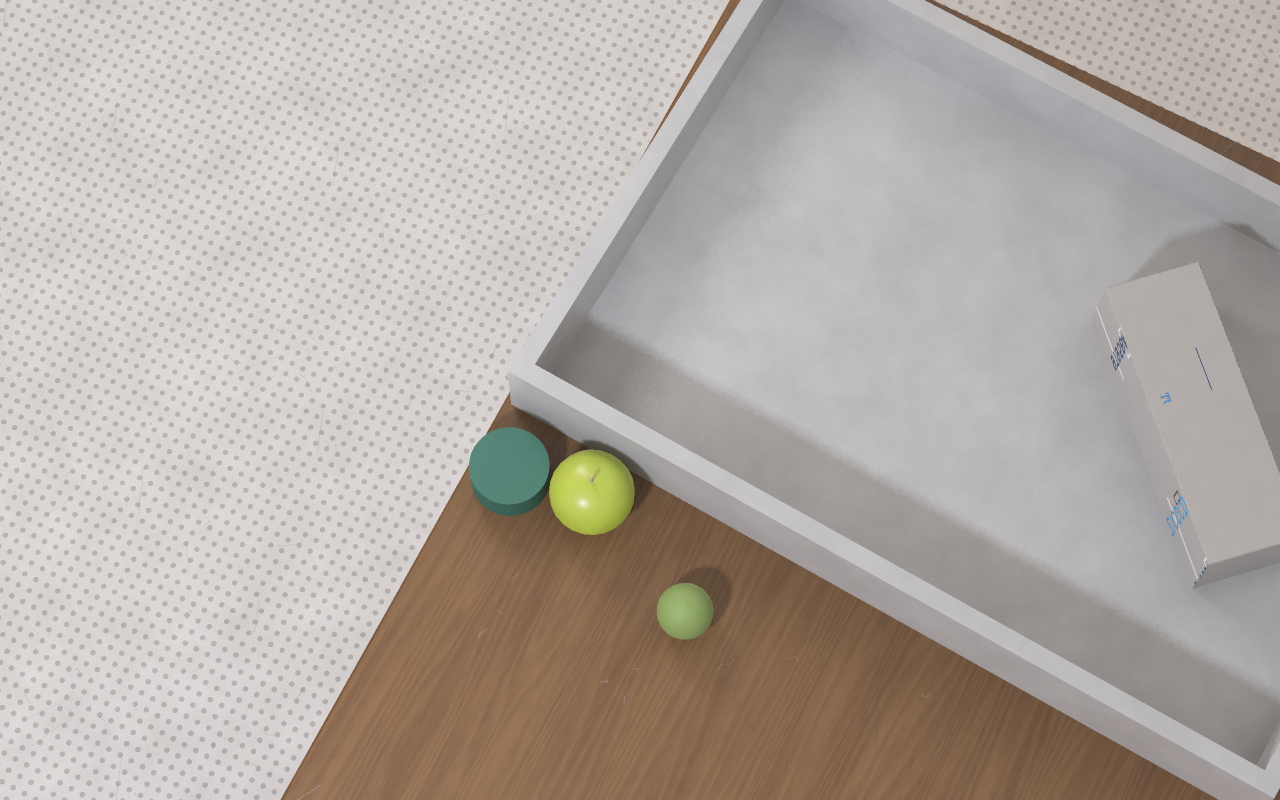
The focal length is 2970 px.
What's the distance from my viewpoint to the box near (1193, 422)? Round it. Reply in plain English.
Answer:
It's 7 ft away.
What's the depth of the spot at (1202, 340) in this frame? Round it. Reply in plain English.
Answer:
7 ft, roughly.
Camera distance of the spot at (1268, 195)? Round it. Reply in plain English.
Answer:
7 ft from the camera.
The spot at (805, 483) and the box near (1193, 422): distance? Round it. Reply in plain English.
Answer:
About 1 ft apart.
